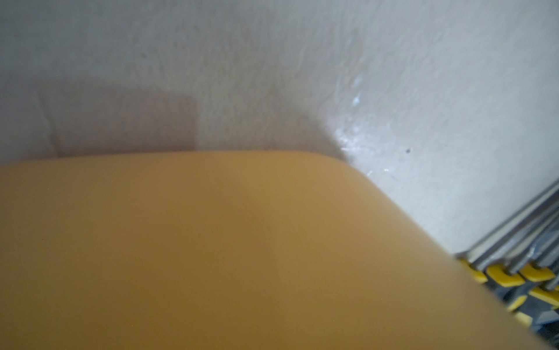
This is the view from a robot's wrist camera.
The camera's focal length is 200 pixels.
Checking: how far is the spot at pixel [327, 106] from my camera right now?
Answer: 6.0 centimeters
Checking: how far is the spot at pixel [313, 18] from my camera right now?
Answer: 4.8 centimeters
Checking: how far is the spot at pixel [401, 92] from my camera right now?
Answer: 6.1 centimeters
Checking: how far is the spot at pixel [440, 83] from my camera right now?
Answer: 6.1 centimeters
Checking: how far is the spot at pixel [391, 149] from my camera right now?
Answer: 7.1 centimeters
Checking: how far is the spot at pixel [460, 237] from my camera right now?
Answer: 10.8 centimeters
